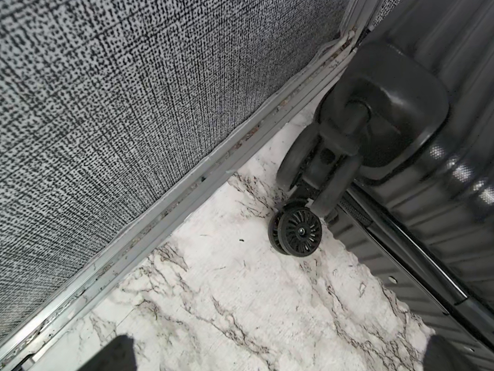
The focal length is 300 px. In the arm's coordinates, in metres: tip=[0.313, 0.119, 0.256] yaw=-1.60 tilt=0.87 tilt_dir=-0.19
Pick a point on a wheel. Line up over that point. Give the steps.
Wheel: pixel (300, 225)
Going straight down, the gripper lands at: (228, 319)
Offset right in the image ≈ 0.069 m
Offset up in the image ≈ 0.087 m
Image right, in the arm's axes = (cos(yaw), sin(yaw)) = (cos(-1.60), sin(-1.60)) = (-0.029, -1.000)
Image up, in the arm's axes = (-sin(yaw), cos(yaw)) = (1.000, -0.029)
Move = offset right * image right + offset up * image up = 0.069 * (-0.029, -1.000) + 0.087 * (1.000, -0.029) = (0.085, -0.072) m
Goal = tip + move = (0.313, 0.119) + (0.085, -0.072) = (0.398, 0.047) m
Length of the move = sqrt(0.085^2 + (-0.072)^2) = 0.111 m
Lined up already (within 0.02 m)? 0.111 >= 0.02, so no
